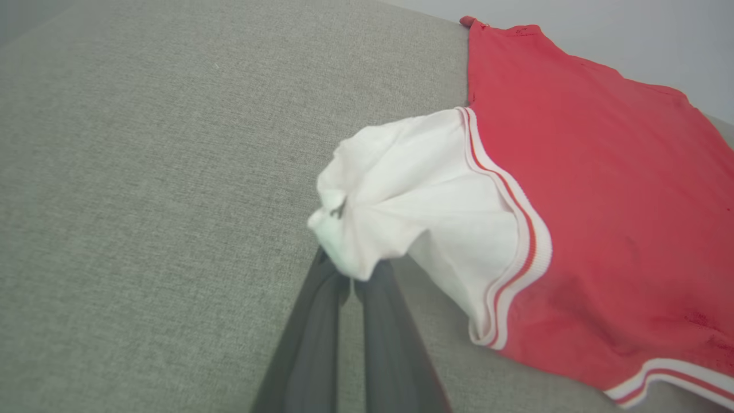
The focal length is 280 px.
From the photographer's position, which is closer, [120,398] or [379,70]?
[120,398]

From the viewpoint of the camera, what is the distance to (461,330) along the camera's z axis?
0.473ft

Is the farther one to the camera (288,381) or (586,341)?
(586,341)

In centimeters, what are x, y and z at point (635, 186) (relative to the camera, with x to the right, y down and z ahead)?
(22.6, -0.9, 22.4)

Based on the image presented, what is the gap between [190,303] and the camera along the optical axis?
130 millimetres

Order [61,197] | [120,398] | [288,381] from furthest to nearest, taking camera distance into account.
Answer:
[61,197] → [120,398] → [288,381]

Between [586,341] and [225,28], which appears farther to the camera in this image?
[225,28]

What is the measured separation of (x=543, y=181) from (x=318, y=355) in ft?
0.697

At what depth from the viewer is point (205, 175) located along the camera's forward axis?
162 millimetres

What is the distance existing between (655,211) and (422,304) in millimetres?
214

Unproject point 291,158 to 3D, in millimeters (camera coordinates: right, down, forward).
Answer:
(-46, -25, 176)

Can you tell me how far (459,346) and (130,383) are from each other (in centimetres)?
15.0

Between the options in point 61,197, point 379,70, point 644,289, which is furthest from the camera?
point 379,70

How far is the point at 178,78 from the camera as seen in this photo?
19.9 centimetres

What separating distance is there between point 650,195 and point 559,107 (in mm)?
110

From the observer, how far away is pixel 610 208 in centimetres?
20.5

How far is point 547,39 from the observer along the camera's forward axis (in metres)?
0.366

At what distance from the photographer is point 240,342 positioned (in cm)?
12.6

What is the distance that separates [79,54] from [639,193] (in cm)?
45.9

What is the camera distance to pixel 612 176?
22.7 centimetres

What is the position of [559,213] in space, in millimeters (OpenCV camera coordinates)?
(136, 11, 192)

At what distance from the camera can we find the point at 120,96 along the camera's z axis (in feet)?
0.599

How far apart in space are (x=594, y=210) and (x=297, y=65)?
0.255 meters
